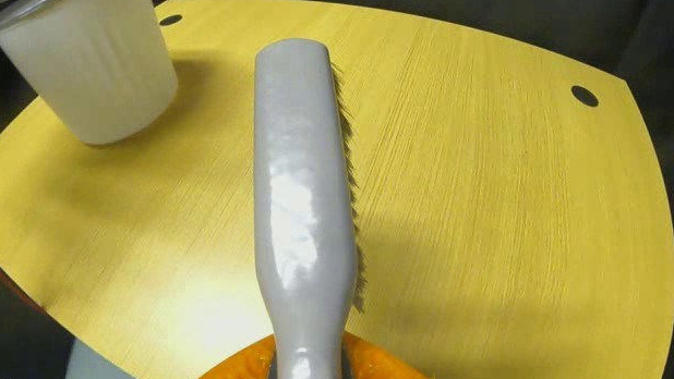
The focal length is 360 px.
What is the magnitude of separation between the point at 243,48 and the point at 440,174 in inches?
14.04

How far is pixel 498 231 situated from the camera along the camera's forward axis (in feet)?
1.037

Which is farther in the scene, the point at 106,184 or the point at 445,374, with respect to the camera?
the point at 106,184

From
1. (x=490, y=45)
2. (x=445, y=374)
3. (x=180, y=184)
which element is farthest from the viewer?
(x=490, y=45)

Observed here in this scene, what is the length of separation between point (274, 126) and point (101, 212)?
0.300 meters

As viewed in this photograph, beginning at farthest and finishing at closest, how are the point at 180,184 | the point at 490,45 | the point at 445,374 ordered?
the point at 490,45
the point at 180,184
the point at 445,374

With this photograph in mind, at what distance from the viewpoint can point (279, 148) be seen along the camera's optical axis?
0.124 metres

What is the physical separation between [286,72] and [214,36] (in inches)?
18.96

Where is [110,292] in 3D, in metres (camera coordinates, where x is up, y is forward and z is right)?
(-0.105, 0.271, -0.207)

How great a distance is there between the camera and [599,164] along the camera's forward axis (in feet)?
1.223

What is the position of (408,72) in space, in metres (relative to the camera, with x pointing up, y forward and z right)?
(0.178, 0.453, 0.098)

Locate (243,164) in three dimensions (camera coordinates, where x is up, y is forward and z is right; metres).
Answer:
(0.030, 0.357, -0.094)

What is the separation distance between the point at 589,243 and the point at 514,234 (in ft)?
0.326

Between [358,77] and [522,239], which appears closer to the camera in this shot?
[522,239]

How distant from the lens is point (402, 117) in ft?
1.314

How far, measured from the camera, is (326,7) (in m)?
0.581

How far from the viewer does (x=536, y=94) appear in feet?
1.455

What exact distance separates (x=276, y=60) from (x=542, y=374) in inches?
12.89

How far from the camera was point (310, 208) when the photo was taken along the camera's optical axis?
0.370ft

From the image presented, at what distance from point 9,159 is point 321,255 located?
56.8 centimetres

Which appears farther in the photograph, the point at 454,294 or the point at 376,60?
the point at 376,60

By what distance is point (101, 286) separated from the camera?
273 millimetres

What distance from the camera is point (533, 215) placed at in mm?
327
